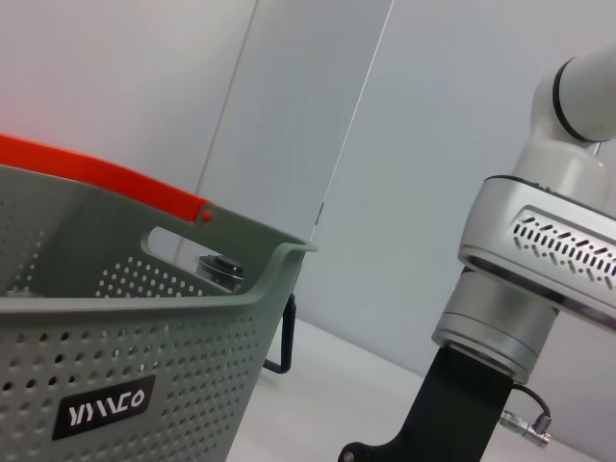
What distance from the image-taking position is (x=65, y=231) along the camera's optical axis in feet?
1.710

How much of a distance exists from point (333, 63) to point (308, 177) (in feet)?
0.602

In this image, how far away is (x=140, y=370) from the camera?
11.69 inches

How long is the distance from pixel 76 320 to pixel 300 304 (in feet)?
2.673

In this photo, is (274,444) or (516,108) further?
(516,108)

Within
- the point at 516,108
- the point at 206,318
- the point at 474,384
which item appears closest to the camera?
the point at 206,318

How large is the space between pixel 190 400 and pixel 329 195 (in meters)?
0.731

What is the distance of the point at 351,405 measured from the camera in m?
0.705

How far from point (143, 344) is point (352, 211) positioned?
0.762m

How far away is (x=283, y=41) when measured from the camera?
77.0cm

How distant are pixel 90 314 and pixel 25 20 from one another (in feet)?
1.052

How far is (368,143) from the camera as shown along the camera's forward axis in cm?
102.6

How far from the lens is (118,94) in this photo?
565 mm

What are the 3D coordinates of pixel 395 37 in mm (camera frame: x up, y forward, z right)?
(343, 1021, 161)

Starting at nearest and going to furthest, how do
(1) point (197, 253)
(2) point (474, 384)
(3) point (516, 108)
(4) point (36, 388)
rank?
1. (4) point (36, 388)
2. (2) point (474, 384)
3. (1) point (197, 253)
4. (3) point (516, 108)

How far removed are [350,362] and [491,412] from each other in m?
0.482

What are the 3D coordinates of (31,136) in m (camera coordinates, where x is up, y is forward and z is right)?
(0.083, 0.499, -0.228)

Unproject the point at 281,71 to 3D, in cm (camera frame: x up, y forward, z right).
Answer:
(22.0, 79.0, -2.7)

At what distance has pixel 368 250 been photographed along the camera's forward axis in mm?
1009

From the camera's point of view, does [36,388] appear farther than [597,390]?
No

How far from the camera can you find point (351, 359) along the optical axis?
900 millimetres

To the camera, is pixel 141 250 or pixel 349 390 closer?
pixel 141 250

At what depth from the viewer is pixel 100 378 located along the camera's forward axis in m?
0.275
